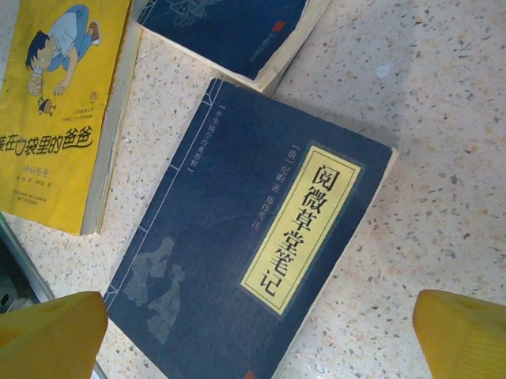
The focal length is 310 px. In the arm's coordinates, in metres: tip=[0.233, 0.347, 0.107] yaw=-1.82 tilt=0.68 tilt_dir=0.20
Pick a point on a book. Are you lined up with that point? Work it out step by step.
Book: pixel (266, 193)
Going straight down, the gripper lands at: (307, 276)
Offset right in the picture: about -0.024 m
Offset up in the picture: about 0.047 m
Picture right, in the arm's axes = (cos(yaw), sin(yaw)) = (cos(-1.82), sin(-1.82)) = (-0.247, -0.969)
Picture up, in the arm's axes = (-sin(yaw), cos(yaw)) = (0.969, -0.247)
Move = offset right * picture right + offset up * picture up = -0.024 * (-0.247, -0.969) + 0.047 * (0.969, -0.247) = (0.051, 0.012) m
New position = tip + move = (0.233, 0.347) + (0.051, 0.012) = (0.284, 0.359) m
Distance to move = sqrt(0.051^2 + 0.012^2) = 0.052 m
Lined up (within 0.02 m)? 0.052 >= 0.02, so no
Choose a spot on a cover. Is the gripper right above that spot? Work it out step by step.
Cover: pixel (234, 33)
Going straight down, the gripper lands at: (307, 276)
Offset right in the picture: about -0.040 m
Offset up in the picture: about 0.150 m
Picture right, in the arm's axes = (cos(yaw), sin(yaw)) = (cos(-1.82), sin(-1.82)) = (-0.247, -0.969)
Picture up, in the arm's axes = (-sin(yaw), cos(yaw)) = (0.969, -0.247)
Move = offset right * picture right + offset up * picture up = -0.040 * (-0.247, -0.969) + 0.150 * (0.969, -0.247) = (0.155, 0.002) m
New position = tip + move = (0.233, 0.347) + (0.155, 0.002) = (0.388, 0.349) m
Distance to move = sqrt(0.155^2 + 0.002^2) = 0.155 m
Lined up (within 0.02 m)? 0.155 >= 0.02, so no
